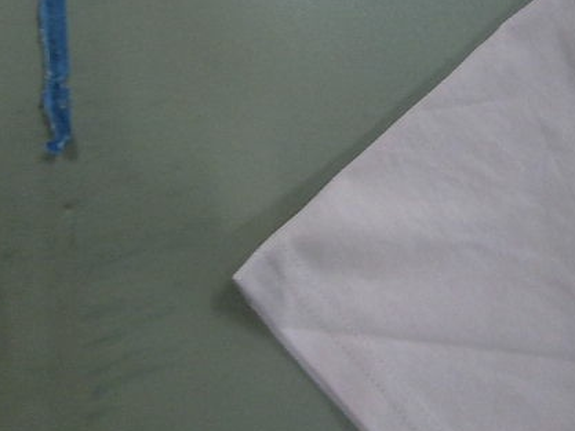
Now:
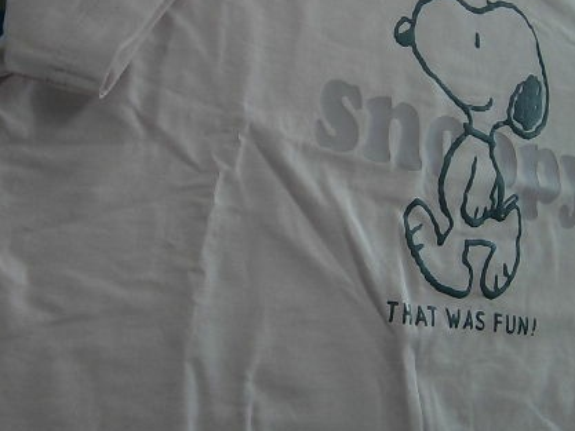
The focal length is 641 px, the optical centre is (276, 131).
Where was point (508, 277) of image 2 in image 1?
out of view
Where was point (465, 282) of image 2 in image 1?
out of view
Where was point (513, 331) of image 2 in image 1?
out of view
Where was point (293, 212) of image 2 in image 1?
out of view
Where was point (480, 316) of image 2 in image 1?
out of view
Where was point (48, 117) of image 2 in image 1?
out of view
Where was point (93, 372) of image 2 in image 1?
out of view
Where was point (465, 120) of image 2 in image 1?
out of view
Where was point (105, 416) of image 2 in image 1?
out of view
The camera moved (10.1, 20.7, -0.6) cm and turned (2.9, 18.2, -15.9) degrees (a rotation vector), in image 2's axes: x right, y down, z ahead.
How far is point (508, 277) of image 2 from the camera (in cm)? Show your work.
Match in image 1: out of view, so can't triangulate
Depth by eye ≈ 35.5 cm
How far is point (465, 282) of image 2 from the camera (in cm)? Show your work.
Match in image 1: out of view, so can't triangulate
Depth by eye ≈ 33.8 cm
